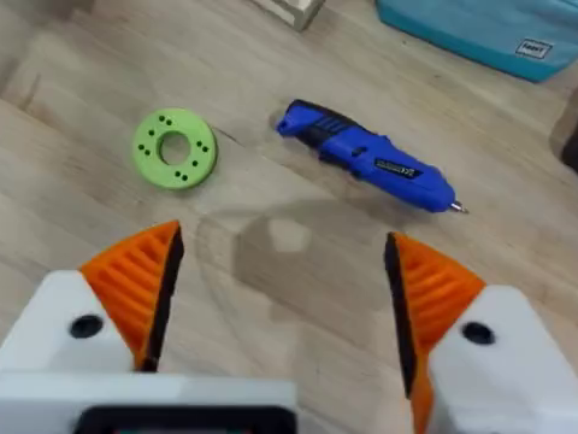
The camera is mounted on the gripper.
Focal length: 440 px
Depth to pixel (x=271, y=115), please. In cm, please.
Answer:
49.8 cm
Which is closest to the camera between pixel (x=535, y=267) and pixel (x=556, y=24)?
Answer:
pixel (x=556, y=24)
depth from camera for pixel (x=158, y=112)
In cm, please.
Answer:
47.0 cm
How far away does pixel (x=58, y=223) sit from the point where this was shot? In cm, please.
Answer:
48.3 cm
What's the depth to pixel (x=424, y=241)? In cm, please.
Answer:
50.9 cm
